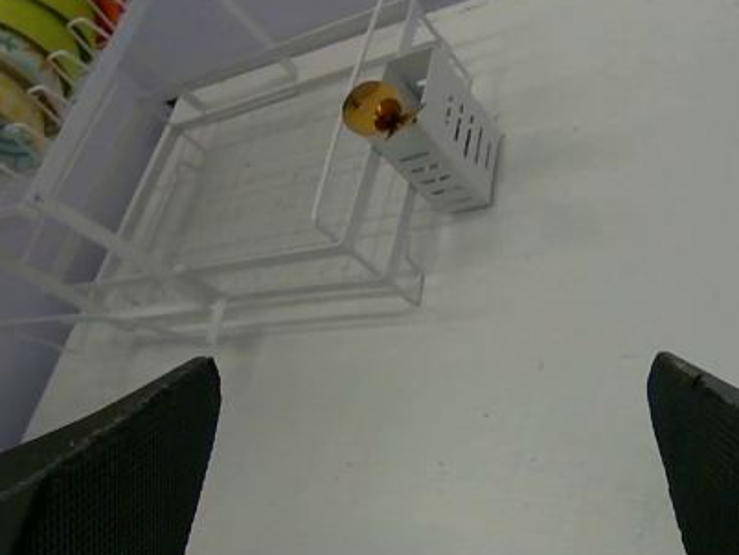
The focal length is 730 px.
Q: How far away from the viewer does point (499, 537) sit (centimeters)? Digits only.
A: 47
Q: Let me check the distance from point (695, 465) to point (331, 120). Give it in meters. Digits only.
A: 0.74
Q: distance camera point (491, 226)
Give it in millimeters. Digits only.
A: 603
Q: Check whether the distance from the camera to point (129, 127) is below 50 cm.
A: no
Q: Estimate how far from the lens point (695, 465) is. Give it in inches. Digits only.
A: 5
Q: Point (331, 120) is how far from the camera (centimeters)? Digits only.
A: 82
